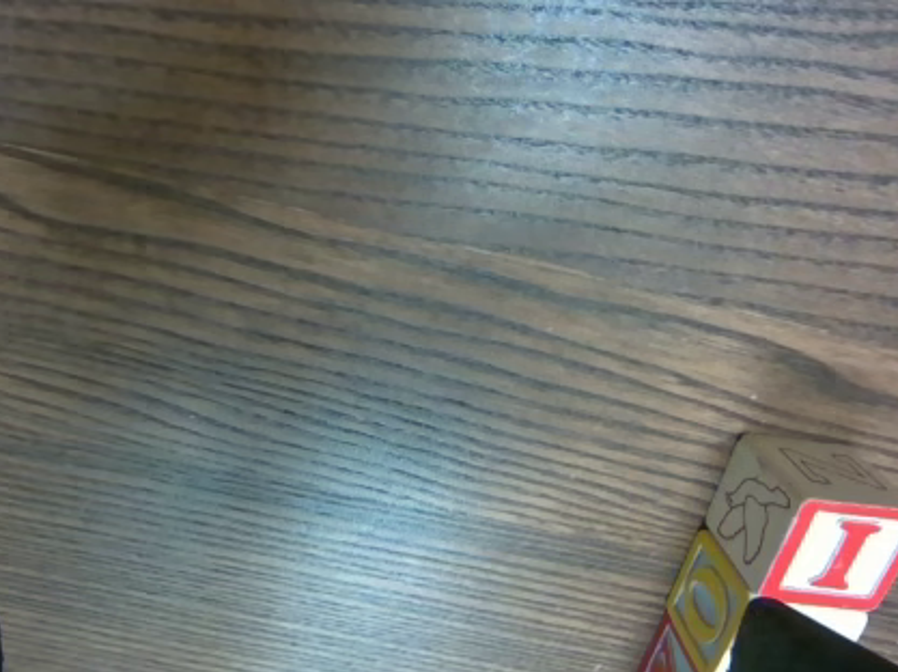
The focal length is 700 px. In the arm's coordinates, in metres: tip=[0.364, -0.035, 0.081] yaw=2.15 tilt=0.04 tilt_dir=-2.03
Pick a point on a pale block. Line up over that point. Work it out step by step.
Pale block: pixel (815, 526)
Where the gripper would land: (359, 377)
Error right in the image ≈ 0.104 m
Error up in the image ≈ -0.022 m
Image right, in the arm's axes = (cos(yaw), sin(yaw)) = (cos(2.15), sin(2.15)) = (-0.547, 0.837)
Image up, in the arm's axes = (-sin(yaw), cos(yaw)) = (-0.837, -0.547)
Move = error right * image right + error up * image up = 0.104 * (-0.547, 0.837) + (-0.022) * (-0.837, -0.547) = (-0.038, 0.099) m
Goal = tip + move = (0.364, -0.035) + (-0.038, 0.099) = (0.326, 0.064) m
Distance to move = sqrt((-0.038)^2 + 0.099^2) = 0.106 m
Lined up already (within 0.02 m)? 0.106 >= 0.02, so no
